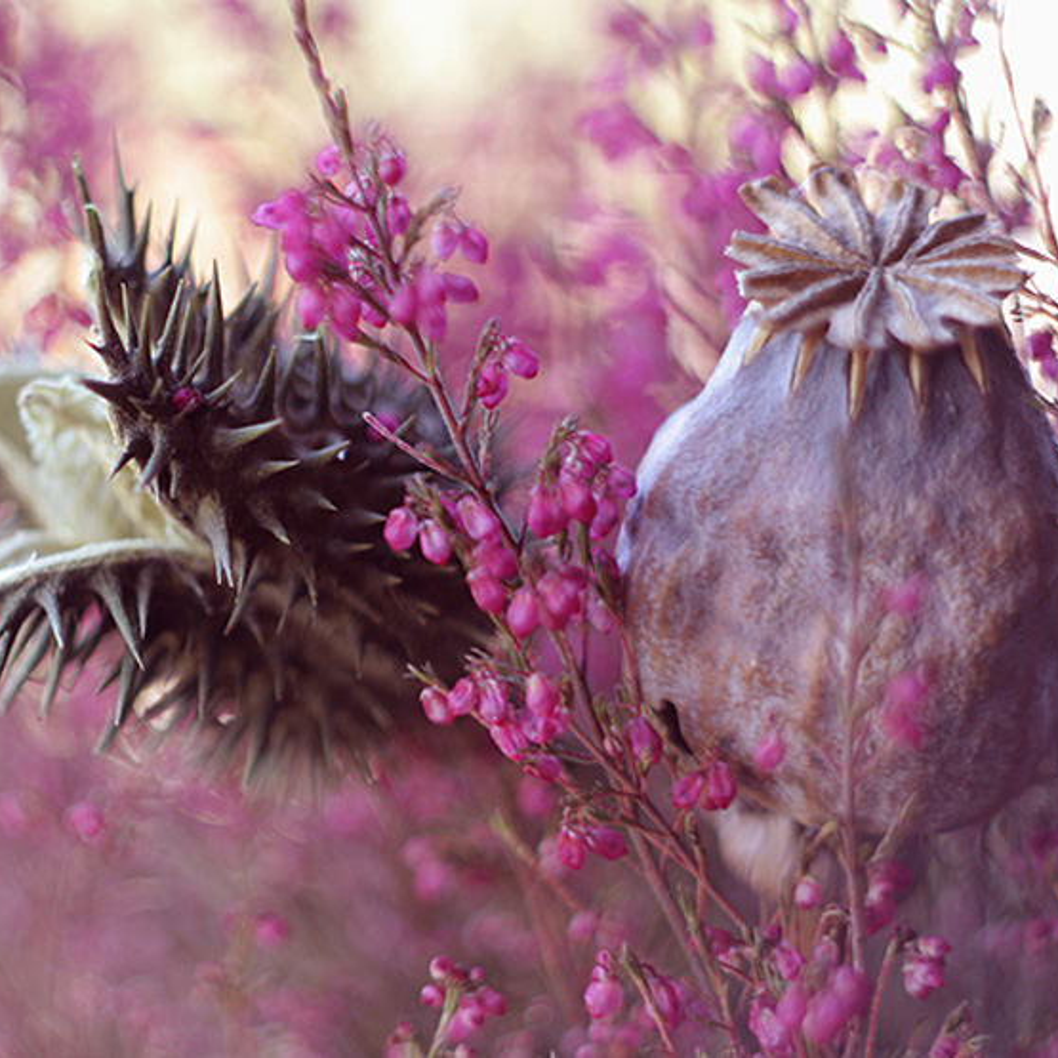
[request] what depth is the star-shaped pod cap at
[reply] approx. 15.3 centimeters
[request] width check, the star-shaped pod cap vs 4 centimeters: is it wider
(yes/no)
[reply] no
